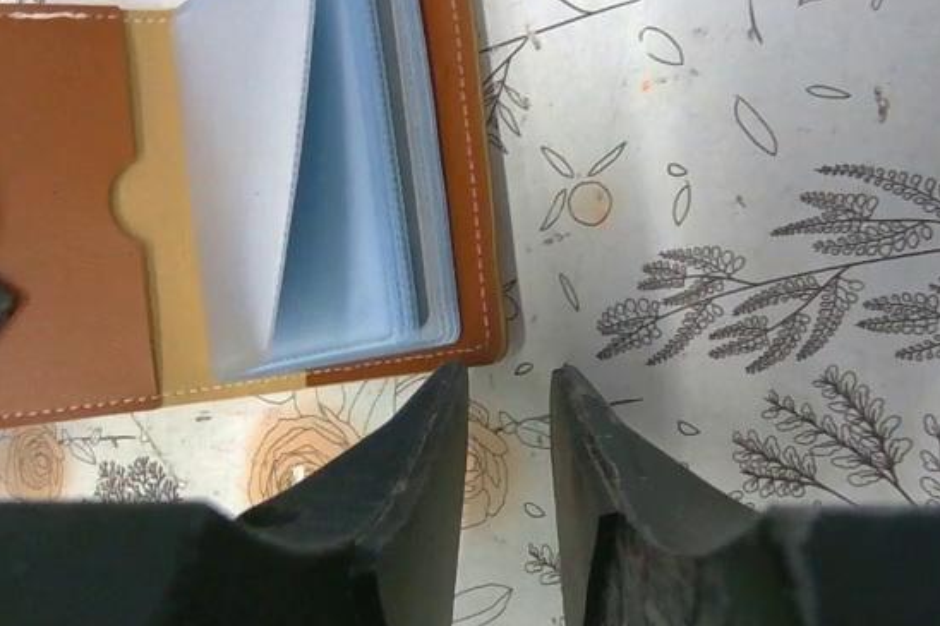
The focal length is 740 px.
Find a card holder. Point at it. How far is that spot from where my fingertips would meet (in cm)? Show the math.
Where the fingertips would meet: pixel (509, 384), depth ≈ 14.9 cm
Card holder: pixel (230, 234), depth ≈ 16.1 cm
Ahead = object depth - fingertip depth = 16.1 - 14.9 = 1.2 cm
Right of the fingertips ≈ -6.0 cm
Down from the fingertips ≈ -3.1 cm
Distance = √(ahead² + right² + down²) = √(1.2² + (-6.0)² + (-3.1)²) = 6.9 cm
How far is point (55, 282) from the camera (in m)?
0.171
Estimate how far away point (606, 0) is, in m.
0.151
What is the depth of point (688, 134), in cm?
14.4
